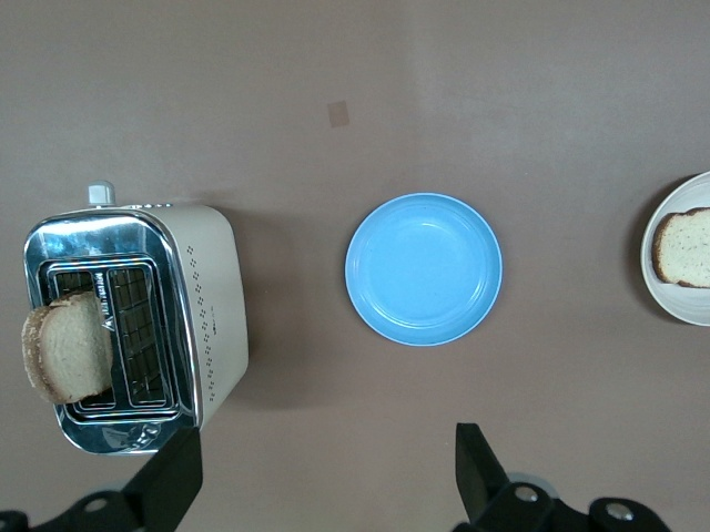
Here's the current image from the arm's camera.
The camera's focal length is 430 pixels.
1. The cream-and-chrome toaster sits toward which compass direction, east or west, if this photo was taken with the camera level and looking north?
west
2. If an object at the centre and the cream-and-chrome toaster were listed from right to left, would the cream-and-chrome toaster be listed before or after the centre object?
after
